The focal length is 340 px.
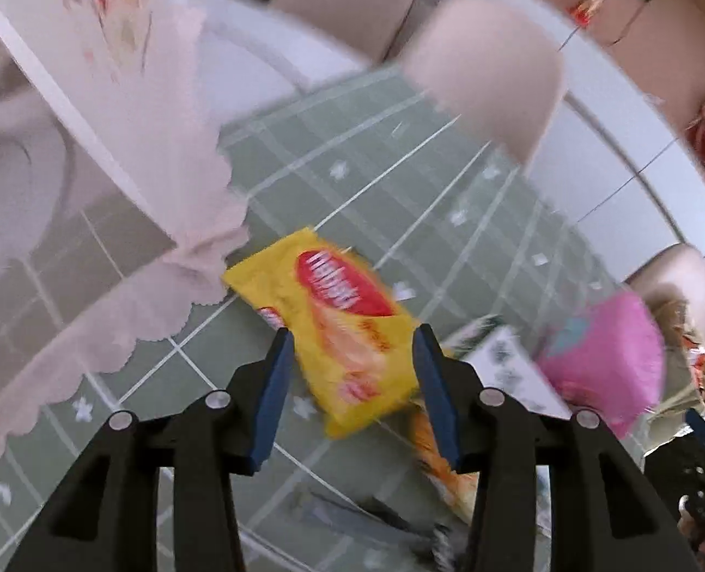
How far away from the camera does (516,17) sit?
50.7 cm

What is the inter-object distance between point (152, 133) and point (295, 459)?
20.5 cm

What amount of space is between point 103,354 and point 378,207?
21.2cm

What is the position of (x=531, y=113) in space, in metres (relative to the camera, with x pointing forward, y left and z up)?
(0.646, -0.436, 0.407)

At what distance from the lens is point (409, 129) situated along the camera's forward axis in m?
0.30

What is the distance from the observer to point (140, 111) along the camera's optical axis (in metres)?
0.15

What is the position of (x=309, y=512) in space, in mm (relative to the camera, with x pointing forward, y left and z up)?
(151, 23, -124)

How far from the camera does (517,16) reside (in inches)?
19.94

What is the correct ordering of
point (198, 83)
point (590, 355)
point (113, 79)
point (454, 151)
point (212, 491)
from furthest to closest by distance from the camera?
point (454, 151) → point (198, 83) → point (590, 355) → point (113, 79) → point (212, 491)

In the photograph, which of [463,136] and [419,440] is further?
[463,136]

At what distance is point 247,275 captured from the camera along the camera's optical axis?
0.574 ft

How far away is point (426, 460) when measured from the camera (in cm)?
16.0

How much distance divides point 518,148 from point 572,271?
1.784 feet

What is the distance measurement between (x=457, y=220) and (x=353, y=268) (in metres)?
0.13

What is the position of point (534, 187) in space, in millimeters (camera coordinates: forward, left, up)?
(349, -220, 115)

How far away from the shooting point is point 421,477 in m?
0.18

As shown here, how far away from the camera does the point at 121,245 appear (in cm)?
16.4

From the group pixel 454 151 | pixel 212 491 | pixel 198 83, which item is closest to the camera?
pixel 212 491

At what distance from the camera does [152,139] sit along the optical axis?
160 millimetres

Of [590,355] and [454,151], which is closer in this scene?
[590,355]

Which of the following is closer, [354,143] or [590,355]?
[590,355]

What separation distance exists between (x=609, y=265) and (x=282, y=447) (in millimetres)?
1234

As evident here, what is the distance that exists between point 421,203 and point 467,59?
0.58 metres
